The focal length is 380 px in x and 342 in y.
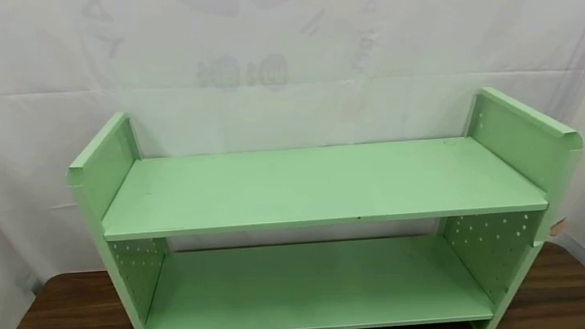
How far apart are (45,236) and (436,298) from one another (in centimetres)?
65.1

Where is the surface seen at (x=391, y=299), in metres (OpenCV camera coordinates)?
(0.150, 0.225, 0.568)

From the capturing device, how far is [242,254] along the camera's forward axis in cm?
66.3

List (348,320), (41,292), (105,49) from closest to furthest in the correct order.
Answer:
(105,49)
(348,320)
(41,292)

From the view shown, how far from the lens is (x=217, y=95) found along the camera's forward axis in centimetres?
51.7

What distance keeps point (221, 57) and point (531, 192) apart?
1.313ft

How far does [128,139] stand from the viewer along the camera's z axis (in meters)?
0.536

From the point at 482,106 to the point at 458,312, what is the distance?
0.325m

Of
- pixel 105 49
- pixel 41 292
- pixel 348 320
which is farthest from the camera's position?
pixel 41 292

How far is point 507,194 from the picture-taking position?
448 mm

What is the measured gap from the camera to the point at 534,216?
0.469m

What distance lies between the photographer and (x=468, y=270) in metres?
0.611

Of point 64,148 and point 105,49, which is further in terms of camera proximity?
point 64,148

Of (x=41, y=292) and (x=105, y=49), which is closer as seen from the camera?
(x=105, y=49)

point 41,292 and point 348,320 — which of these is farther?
point 41,292

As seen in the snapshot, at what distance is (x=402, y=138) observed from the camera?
1.937 ft

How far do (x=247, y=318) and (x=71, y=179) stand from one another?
323mm

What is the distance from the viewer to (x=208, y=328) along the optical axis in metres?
0.512

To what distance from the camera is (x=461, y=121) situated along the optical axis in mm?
589

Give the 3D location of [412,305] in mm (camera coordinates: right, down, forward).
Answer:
(177, 231, 554)

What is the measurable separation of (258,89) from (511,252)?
40.8 centimetres

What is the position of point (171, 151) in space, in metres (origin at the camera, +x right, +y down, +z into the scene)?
(-0.177, -0.021, 0.558)

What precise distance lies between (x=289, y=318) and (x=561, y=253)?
55.7 cm
